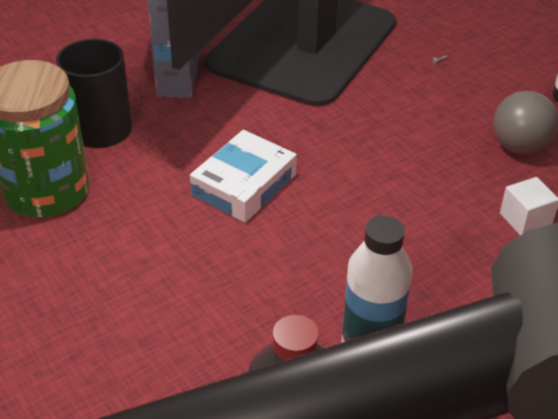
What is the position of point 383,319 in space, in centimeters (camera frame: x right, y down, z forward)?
(8.3, 8.8, 73.8)

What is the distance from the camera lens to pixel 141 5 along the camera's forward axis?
3.933 ft

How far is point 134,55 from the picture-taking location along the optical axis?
3.662 ft

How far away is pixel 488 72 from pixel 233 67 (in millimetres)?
302

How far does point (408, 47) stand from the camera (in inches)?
44.68

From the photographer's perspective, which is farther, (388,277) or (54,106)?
(54,106)

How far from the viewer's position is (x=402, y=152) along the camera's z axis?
98.9cm

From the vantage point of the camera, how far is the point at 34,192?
0.879 m

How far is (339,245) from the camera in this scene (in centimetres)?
88.6

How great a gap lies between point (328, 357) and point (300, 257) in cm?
50.8

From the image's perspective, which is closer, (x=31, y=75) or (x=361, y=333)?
(x=361, y=333)

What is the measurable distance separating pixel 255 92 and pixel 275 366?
0.721 metres

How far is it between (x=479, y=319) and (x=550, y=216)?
571 mm

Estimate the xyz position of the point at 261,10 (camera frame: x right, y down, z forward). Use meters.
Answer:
(-0.022, -0.252, 1.175)

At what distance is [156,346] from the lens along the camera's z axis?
79.6cm

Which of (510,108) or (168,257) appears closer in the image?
(168,257)

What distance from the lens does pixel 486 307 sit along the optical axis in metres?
0.363
